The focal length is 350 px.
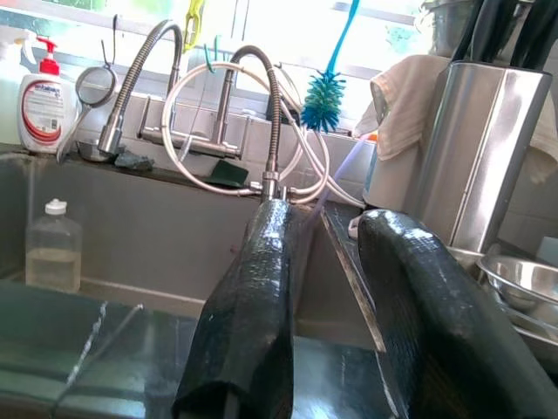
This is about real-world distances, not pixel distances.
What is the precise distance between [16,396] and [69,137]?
0.584 metres

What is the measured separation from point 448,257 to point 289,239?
3.3 centimetres

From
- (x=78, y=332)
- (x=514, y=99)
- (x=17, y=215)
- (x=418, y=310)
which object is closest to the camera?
(x=418, y=310)

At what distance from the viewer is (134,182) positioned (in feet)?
2.048

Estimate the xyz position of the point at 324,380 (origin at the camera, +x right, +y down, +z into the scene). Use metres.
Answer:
(0.026, 0.094, 0.182)

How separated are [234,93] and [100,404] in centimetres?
61.7

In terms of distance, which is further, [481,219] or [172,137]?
[172,137]

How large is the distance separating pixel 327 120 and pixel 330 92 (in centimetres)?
4.0

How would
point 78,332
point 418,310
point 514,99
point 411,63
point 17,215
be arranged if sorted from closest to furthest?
point 418,310 → point 78,332 → point 514,99 → point 411,63 → point 17,215

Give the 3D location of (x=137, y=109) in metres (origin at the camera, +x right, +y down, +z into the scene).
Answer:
(-0.267, -0.183, 0.663)

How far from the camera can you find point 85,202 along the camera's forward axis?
0.638 meters

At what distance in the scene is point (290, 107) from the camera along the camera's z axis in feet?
1.849

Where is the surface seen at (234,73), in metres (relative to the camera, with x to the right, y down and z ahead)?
(-0.073, -0.231, 0.608)

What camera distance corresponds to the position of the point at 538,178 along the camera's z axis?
0.514 meters

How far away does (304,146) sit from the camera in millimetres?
586

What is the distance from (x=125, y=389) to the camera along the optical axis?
153 mm

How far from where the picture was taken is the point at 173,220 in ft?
2.093

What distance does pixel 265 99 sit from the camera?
69.7cm

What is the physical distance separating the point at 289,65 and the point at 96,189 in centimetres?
42.7

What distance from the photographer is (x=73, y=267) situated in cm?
60.1

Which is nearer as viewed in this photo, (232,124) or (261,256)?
(261,256)

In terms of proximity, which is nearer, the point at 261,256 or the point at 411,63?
the point at 261,256

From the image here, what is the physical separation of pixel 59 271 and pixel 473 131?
2.196 feet
